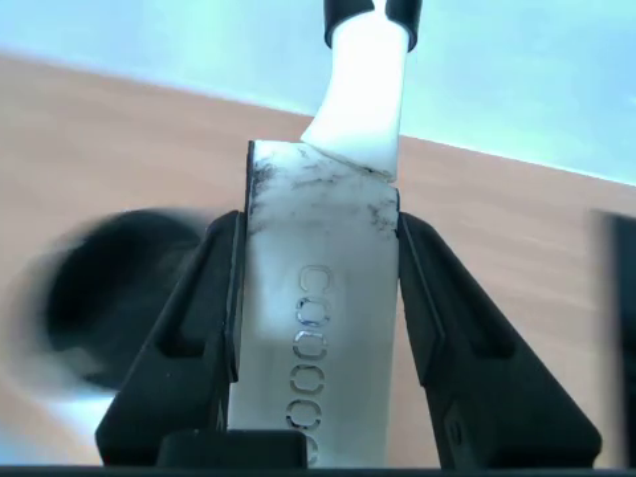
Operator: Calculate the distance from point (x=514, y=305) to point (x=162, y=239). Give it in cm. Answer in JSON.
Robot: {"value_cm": 35.6}
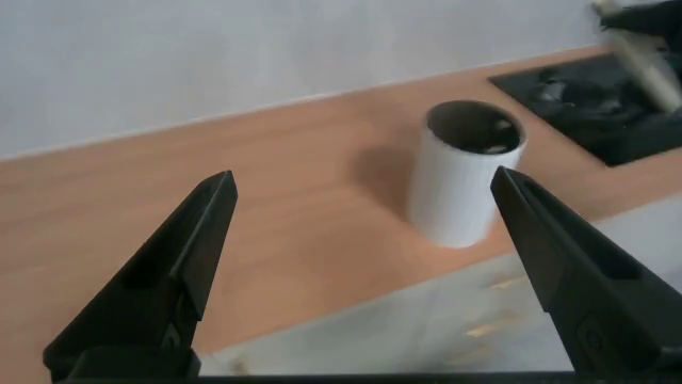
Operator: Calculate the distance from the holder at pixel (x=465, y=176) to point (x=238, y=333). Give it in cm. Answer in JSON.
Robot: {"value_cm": 35.3}
